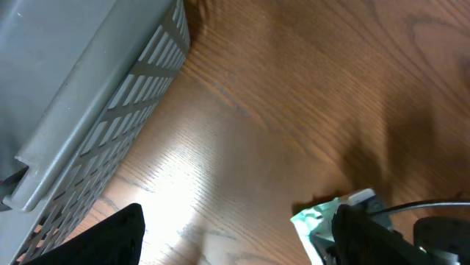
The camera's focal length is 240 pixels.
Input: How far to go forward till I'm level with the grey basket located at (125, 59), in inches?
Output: 1.9 inches
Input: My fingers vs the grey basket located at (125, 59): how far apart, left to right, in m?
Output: left by 0.053 metres
